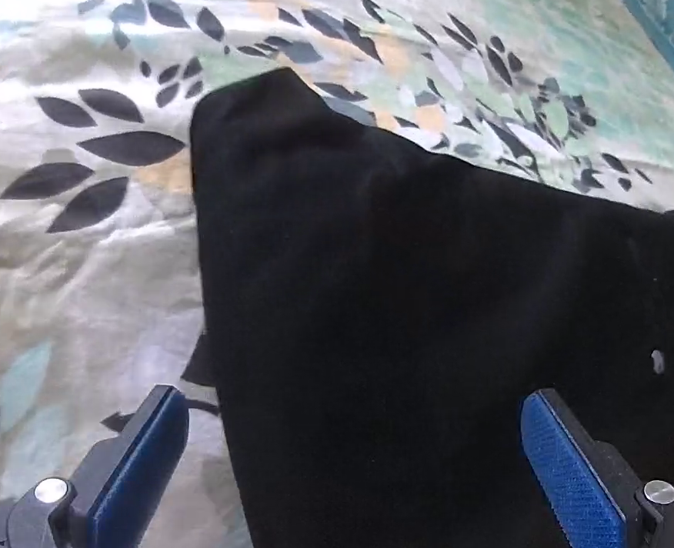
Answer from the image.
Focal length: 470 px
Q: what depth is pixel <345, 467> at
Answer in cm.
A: 13.3 centimeters
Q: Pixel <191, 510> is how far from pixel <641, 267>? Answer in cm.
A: 22.8 centimeters
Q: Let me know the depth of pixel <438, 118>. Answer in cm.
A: 27.8 centimeters
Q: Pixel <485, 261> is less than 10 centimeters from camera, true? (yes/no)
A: no
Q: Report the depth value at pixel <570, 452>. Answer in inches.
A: 3.3 inches
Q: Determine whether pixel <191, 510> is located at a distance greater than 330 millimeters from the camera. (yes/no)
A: no
